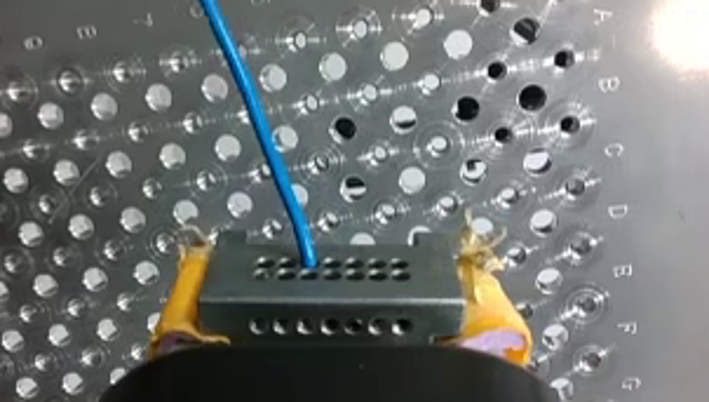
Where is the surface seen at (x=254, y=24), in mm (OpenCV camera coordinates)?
(-33, -57, 231)

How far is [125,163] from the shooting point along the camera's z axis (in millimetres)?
246

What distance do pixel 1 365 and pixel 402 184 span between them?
174 mm

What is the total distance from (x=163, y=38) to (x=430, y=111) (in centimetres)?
9.2

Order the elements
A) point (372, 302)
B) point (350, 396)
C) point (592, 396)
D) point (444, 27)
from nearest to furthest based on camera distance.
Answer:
1. point (350, 396)
2. point (372, 302)
3. point (444, 27)
4. point (592, 396)

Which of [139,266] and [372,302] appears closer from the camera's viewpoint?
[372,302]

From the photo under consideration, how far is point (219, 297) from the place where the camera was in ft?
0.37

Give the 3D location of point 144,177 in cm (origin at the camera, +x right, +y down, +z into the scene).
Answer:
(-7.4, -0.8, 24.6)

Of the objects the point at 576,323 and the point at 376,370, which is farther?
the point at 576,323

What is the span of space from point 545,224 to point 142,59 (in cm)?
14.6

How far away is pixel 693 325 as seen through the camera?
23.5cm

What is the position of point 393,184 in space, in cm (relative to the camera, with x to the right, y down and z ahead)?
(1.3, -0.5, 23.7)

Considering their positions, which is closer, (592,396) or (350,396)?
(350,396)

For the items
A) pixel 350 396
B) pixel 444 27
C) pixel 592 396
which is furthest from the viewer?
pixel 592 396

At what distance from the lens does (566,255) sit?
235 mm

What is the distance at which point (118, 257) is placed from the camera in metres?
0.25

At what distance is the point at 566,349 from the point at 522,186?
0.06 metres

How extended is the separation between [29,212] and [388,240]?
0.13 m

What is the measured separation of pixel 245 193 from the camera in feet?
0.80

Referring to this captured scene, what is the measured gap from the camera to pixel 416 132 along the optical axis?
0.23 metres

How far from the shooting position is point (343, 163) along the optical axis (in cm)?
23.7

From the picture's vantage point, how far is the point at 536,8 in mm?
220
